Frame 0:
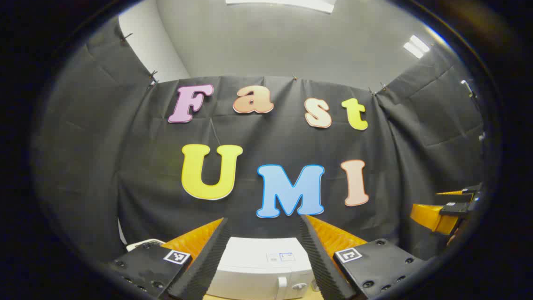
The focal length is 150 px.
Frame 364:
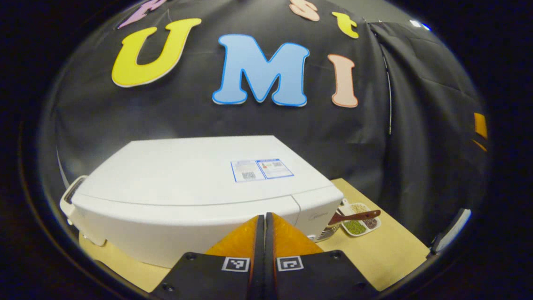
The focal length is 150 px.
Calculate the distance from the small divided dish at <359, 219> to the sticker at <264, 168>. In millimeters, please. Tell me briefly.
approx 265 millimeters
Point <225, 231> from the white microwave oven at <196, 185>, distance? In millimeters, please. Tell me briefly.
Straight line: 76 millimeters.
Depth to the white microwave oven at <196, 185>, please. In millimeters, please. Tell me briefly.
Approximately 173 millimeters.
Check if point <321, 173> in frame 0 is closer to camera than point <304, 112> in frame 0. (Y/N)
Y
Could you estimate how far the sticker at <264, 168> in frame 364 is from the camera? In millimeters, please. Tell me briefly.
Looks like 233 millimeters.
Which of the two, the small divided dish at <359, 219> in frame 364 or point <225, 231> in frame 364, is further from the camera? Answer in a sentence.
The small divided dish at <359, 219> in frame 364, it's more distant.
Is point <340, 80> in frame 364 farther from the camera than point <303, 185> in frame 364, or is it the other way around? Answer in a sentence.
That would be point <340, 80> in frame 364.
